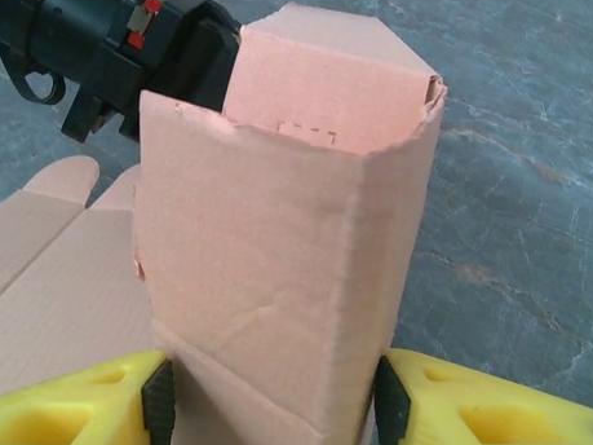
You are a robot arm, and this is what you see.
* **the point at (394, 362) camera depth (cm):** 8.6
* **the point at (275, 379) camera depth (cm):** 8.1
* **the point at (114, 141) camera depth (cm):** 34.1
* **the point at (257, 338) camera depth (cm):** 8.0
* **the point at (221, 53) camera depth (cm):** 20.1
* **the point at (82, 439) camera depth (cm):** 6.2
